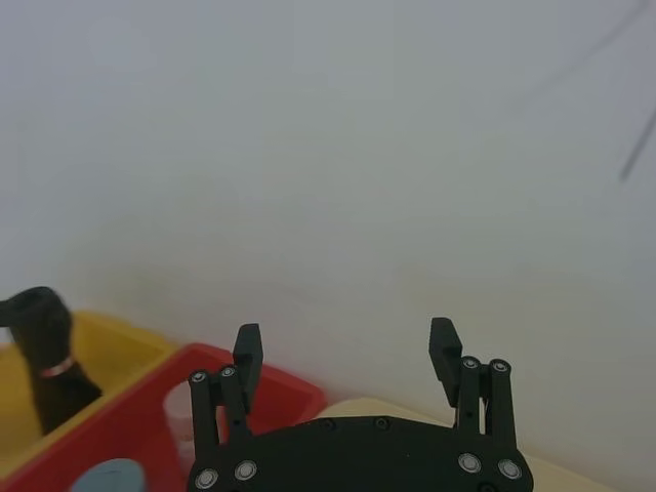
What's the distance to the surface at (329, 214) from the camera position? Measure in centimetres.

35.6 cm

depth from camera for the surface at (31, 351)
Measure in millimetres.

370 mm

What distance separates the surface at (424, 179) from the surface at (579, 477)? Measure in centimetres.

26.8 cm

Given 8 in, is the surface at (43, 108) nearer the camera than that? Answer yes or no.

no

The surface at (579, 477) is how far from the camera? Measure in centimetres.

32.0 cm

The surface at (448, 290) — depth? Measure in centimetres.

33.7 cm

